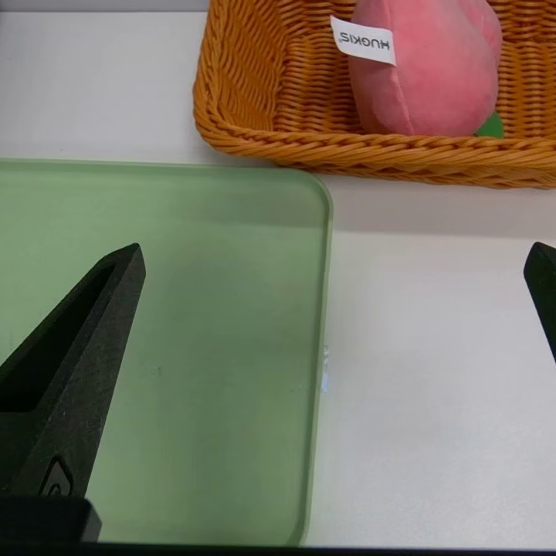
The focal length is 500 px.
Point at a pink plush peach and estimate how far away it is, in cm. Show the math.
Pixel: (425, 69)
Endpoints: (349, 68), (497, 68)
Apparent span = 497 - 349 = 148 px
Actual span ≈ 8.8 cm
Distance = focal length · actual span / apparent span = 500 · 8.8 / 148 = 29.7 cm
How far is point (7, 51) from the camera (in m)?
0.450
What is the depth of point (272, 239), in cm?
36.6
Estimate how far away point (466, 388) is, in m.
0.320
